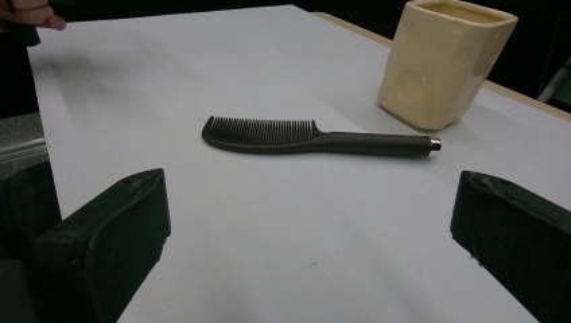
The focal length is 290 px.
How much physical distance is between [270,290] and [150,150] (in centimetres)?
16.0

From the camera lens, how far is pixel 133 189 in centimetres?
7.0

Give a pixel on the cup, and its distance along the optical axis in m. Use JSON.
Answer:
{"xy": [445, 63], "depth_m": 0.258}

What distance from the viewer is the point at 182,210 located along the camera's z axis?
20.7 centimetres

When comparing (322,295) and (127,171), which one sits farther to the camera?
(127,171)

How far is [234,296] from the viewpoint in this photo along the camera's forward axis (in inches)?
6.47

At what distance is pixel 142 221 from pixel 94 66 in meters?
0.38

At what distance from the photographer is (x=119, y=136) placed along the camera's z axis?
0.26 m

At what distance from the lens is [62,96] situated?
30.4 centimetres

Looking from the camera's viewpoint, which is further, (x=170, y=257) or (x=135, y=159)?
(x=135, y=159)

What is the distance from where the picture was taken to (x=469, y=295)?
0.576 feet

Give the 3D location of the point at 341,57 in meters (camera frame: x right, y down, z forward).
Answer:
(0.087, -0.160, 0.450)

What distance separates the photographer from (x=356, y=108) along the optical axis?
0.33 m

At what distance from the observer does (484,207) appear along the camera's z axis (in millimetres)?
75

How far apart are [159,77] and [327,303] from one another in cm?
31.6

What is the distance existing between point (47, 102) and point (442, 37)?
1.251 feet

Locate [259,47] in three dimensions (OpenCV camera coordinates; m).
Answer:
(-0.040, -0.175, 0.450)

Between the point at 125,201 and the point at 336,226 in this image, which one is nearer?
the point at 125,201

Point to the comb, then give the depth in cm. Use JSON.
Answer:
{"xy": [303, 136], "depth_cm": 26.9}
